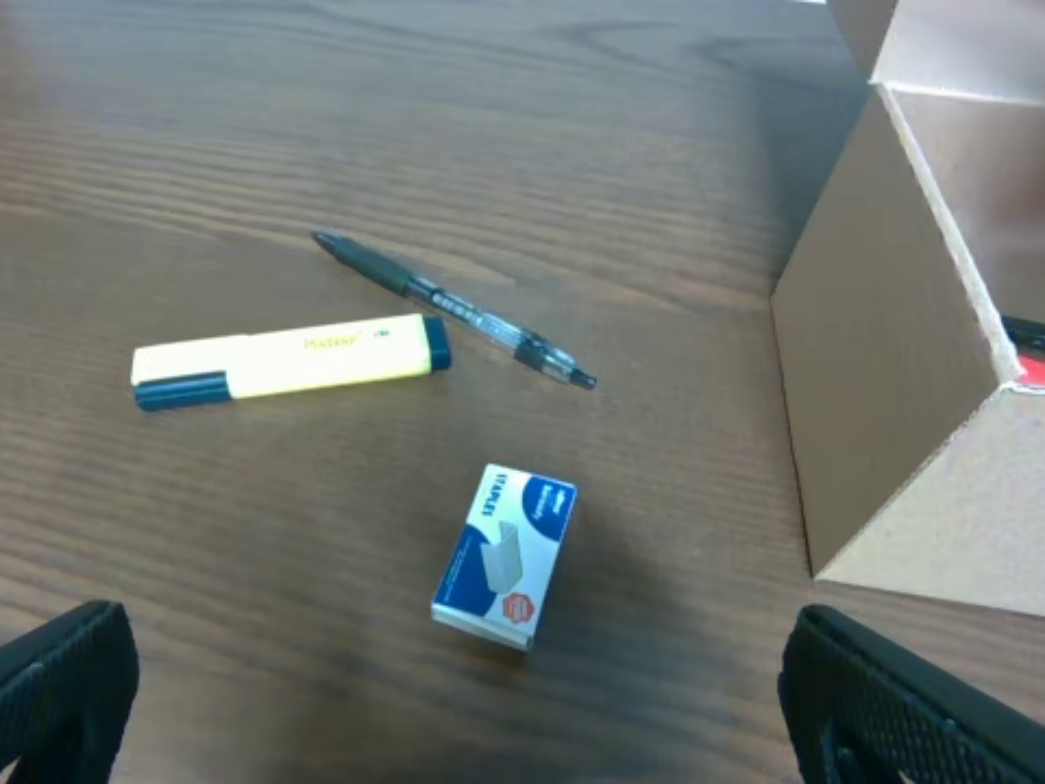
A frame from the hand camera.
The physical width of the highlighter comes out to two centimetres.
